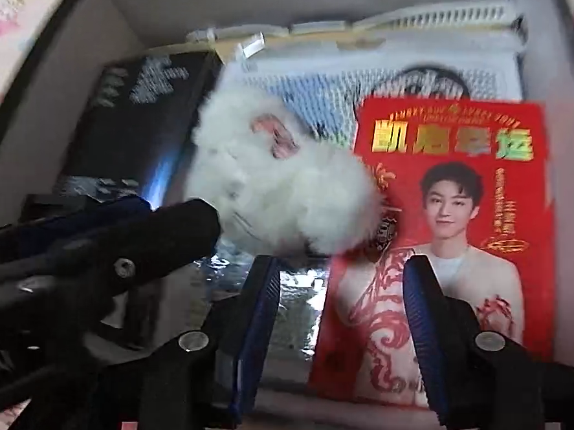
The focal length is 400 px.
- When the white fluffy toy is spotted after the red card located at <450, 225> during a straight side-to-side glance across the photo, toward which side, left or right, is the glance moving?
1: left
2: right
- 1
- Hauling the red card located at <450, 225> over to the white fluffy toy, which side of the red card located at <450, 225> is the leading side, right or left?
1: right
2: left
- 2
